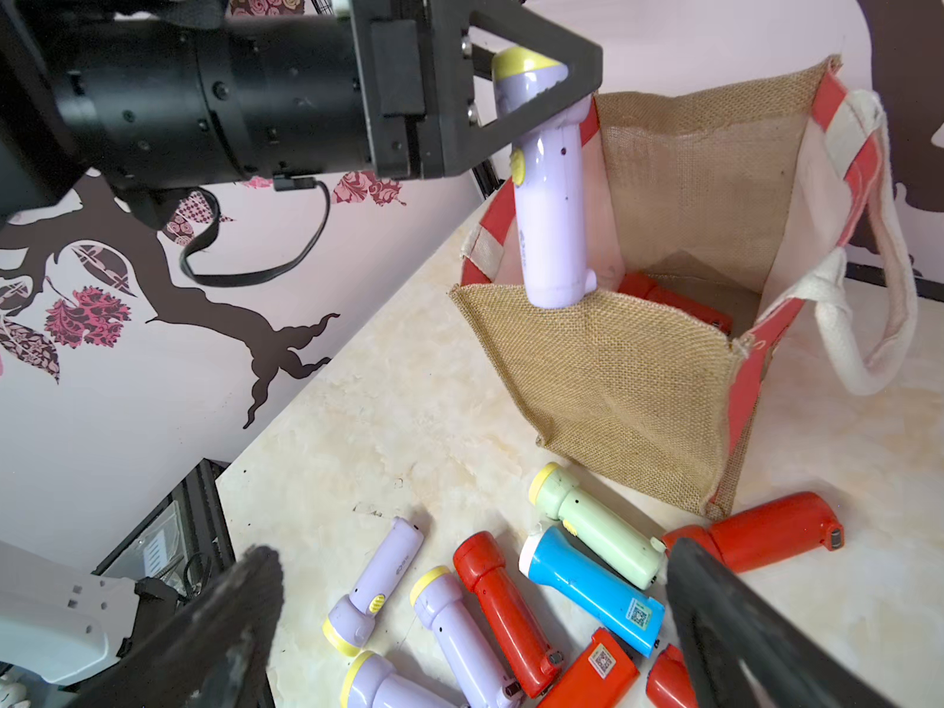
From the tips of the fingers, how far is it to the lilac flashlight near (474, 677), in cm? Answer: The gap is 31.1 cm.
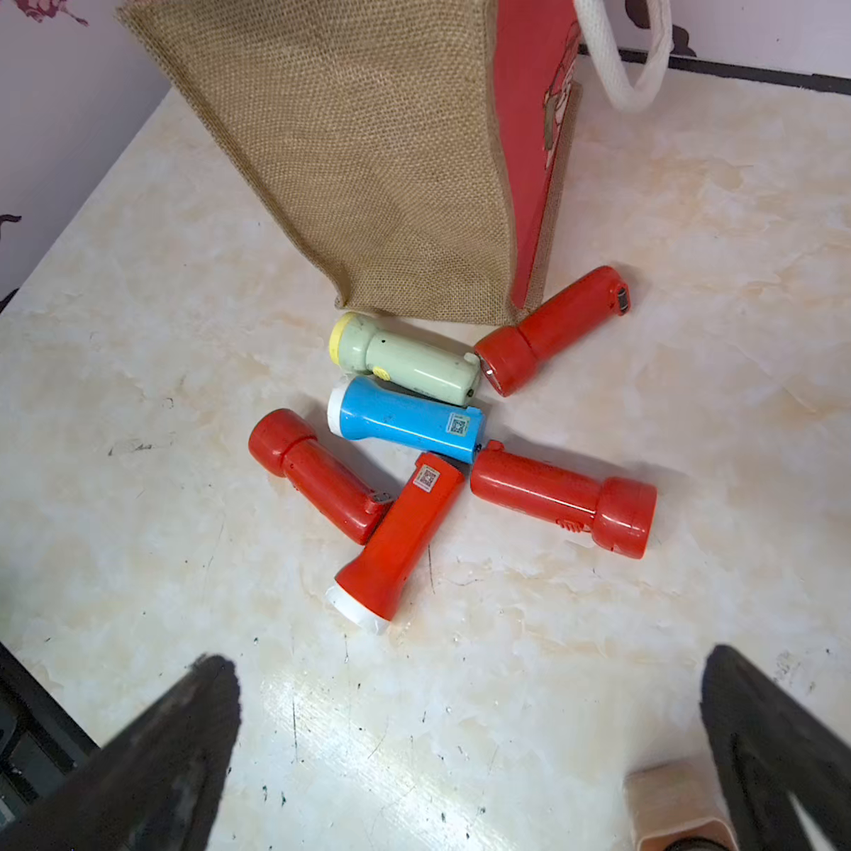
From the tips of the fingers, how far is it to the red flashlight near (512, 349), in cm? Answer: The gap is 27.1 cm.
